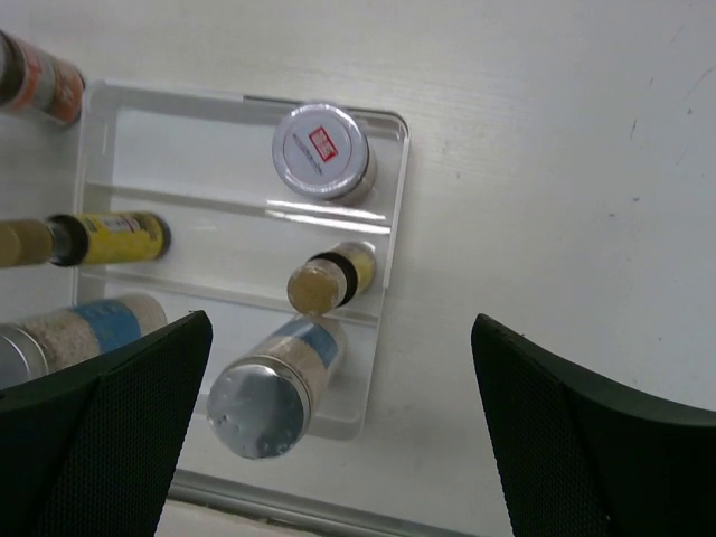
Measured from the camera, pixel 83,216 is 0.30 m away.
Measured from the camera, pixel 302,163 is 0.28 m away.
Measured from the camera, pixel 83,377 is 0.09 m away.
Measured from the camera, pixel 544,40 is 0.35 m away.
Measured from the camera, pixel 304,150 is 0.28 m away.
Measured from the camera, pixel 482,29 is 0.35 m away.
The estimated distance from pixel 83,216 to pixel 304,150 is 0.16 m.
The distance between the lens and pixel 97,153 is 0.38 m.
